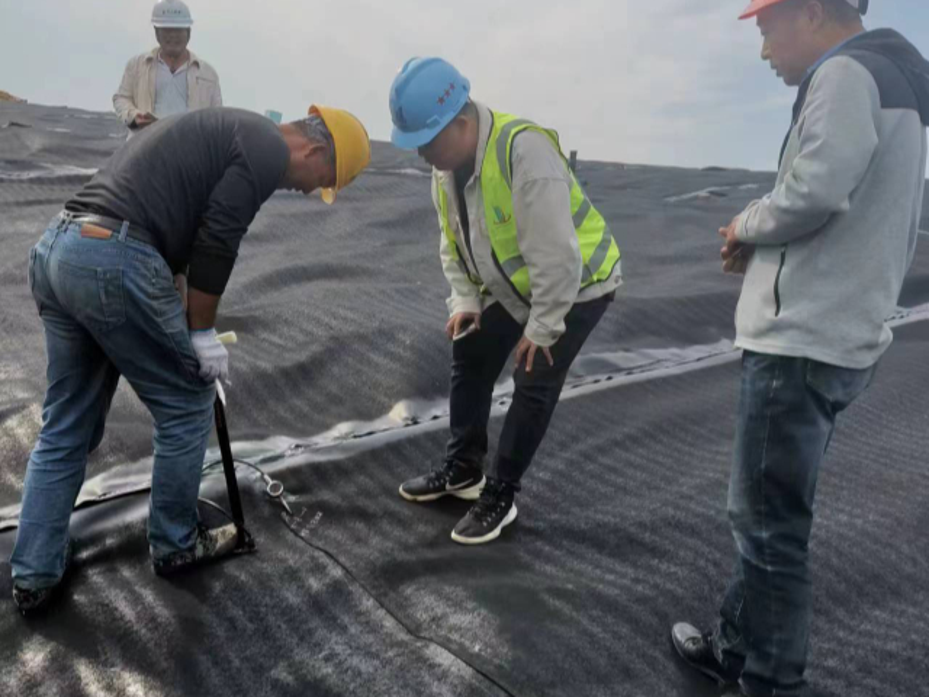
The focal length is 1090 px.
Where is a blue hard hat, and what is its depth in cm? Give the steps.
Position in the image: (426, 100)
Opposite edges: (398, 147), (447, 61)
Size in the image = sqrt((447 - 398)**2 + (147 - 61)**2) = 99 px
Physical size ~ 27.1 cm
Depth = focal length * physical size / size in the image = 1090 * 27.1 / 99 = 298.4 cm
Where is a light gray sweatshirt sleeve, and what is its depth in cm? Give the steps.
Position in the image: (545, 234)
Opposite edges: (536, 132), (555, 341)
Size in the image = sqrt((555 - 536)**2 + (341 - 132)**2) = 210 px
Physical size ~ 58.1 cm
Depth = focal length * physical size / size in the image = 1090 * 58.1 / 210 = 301.6 cm
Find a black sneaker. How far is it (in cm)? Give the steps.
Position in the image: (199, 549)
Opposite edges: (156, 571), (237, 532)
Size in the image = sqrt((237 - 156)**2 + (571 - 532)**2) = 90 px
Physical size ~ 25.2 cm
Depth = focal length * physical size / size in the image = 1090 * 25.2 / 90 = 305.2 cm
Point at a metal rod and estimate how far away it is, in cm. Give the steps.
Position in the image: (230, 472)
Opposite edges: (217, 395), (243, 546)
Size in the image = sqrt((243 - 217)**2 + (546 - 395)**2) = 153 px
Physical size ~ 43.9 cm
Depth = focal length * physical size / size in the image = 1090 * 43.9 / 153 = 312.8 cm
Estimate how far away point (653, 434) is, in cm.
415.4
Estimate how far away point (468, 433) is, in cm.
352.1
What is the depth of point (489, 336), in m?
3.393
